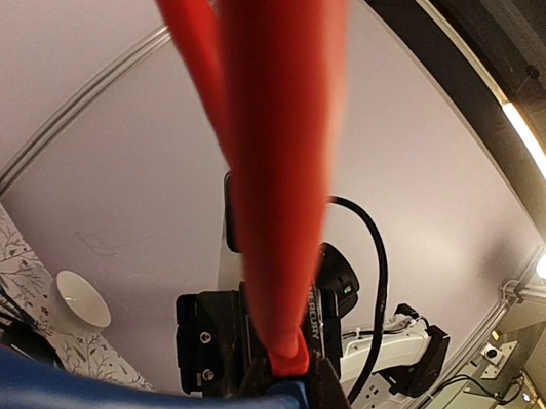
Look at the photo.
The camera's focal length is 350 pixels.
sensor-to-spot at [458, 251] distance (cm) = 76
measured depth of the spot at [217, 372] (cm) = 19
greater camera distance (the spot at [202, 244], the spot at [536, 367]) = spot at [536, 367]
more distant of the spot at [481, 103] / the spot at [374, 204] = spot at [481, 103]
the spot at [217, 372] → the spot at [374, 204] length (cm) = 62
